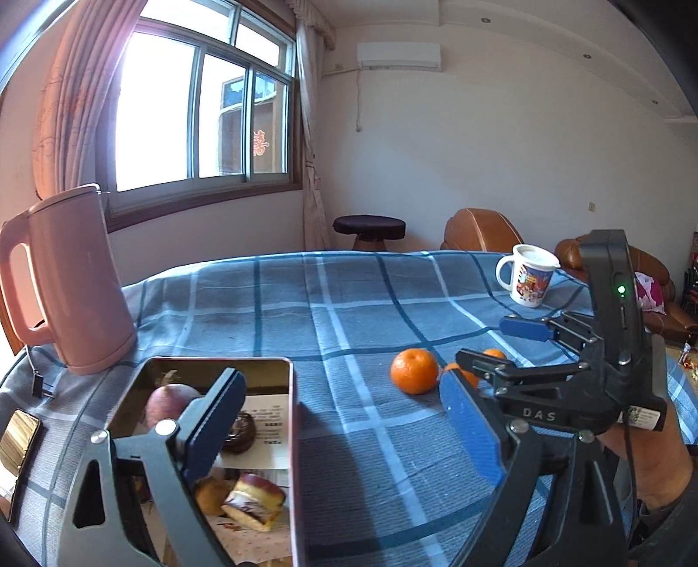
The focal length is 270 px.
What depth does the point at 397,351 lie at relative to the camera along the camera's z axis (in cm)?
31.0

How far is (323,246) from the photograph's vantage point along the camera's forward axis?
8.269 ft

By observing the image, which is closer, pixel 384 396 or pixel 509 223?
pixel 384 396

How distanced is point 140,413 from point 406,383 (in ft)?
0.829

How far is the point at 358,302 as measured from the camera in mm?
399

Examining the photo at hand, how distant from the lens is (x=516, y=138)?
5.750 ft

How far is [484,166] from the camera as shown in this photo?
1.985 meters

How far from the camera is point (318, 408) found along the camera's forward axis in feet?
0.750

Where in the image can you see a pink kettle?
(65, 279)

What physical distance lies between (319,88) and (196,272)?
2.647 m

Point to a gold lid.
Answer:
(16, 441)

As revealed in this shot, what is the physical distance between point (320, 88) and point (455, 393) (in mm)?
2909

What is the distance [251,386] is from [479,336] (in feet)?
0.969

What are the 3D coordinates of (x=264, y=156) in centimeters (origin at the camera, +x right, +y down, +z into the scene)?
(-61.6, -114.6, 187.0)

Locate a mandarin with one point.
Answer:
(413, 370)

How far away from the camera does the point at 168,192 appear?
3.394 ft

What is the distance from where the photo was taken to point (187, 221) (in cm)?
115.9

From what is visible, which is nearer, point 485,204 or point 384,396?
point 384,396

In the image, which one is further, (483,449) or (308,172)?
(308,172)

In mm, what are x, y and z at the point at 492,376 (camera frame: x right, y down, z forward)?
(105, 54, 158)
